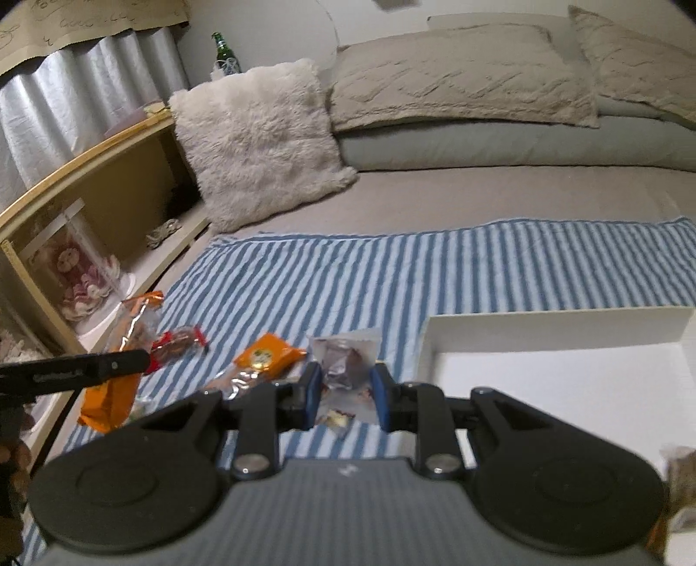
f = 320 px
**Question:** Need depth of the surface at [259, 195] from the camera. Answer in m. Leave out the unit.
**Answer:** 0.668

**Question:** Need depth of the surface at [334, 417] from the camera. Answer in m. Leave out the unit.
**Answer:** 0.297

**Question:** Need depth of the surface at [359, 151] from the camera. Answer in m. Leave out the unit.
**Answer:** 0.783

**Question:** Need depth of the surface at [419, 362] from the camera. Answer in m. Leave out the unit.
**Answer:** 0.275

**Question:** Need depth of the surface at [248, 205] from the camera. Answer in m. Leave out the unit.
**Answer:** 0.671

